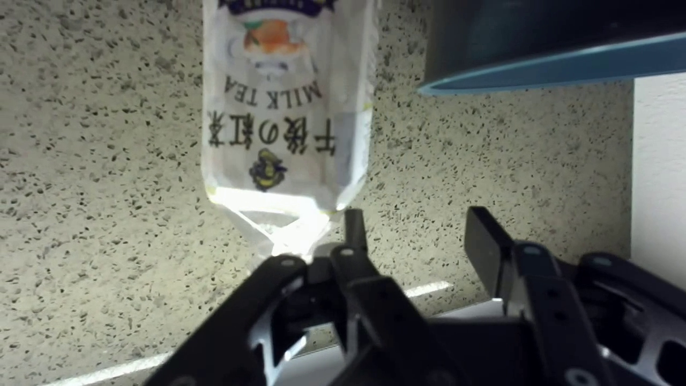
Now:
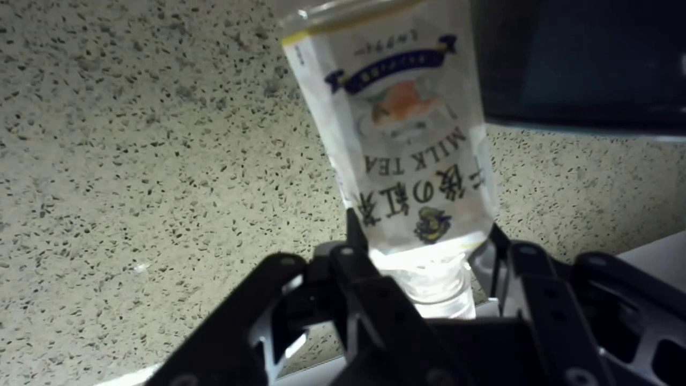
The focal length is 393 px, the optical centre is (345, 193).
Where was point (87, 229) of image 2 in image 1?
[40, 189]
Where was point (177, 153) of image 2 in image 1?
[147, 122]
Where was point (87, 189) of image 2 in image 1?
[47, 147]
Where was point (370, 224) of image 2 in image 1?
moved
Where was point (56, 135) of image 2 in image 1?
[24, 88]
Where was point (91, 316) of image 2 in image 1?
[29, 285]
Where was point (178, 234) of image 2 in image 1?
[137, 205]
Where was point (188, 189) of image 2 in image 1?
[155, 160]
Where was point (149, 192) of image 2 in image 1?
[113, 158]
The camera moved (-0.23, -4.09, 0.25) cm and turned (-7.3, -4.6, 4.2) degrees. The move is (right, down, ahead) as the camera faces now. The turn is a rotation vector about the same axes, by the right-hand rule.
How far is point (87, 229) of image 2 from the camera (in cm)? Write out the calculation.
Same point in image 1: (40, 189)
Lens distortion: small
Corrected for the turn = (40, 189) rotated by (7.3, 4.6, -4.2) degrees = (85, 160)
Shift in y = 160 - 229 = -69 px
Pixels from centre = 160 - 193 = -33 px
Depth = (focal length · move down - pixels from centre · move ahead) / shift = (393 · (-4.09) - (-33) · 0.25) / (-69) = (-1607.37 - (-8.25)) / (-69) = -1599.12 / (-69) = 23.2 cm
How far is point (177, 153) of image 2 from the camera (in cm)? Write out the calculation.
Same point in image 1: (147, 122)
Lens distortion: small
Corrected for the turn = (147, 122) rotated by (7.3, 4.6, -4.2) degrees = (174, 86)
Shift in y = 86 - 153 = -67 px
Pixels from centre = 86 - 193 = -107 px
Depth = (focal length · move down - pixels from centre · move ahead) / shift = (393 · (-4.09) - (-107) · 0.25) / (-67) = (-1607.37 - (-26.75)) / (-67) = -1580.62 / (-67) = 23.6 cm
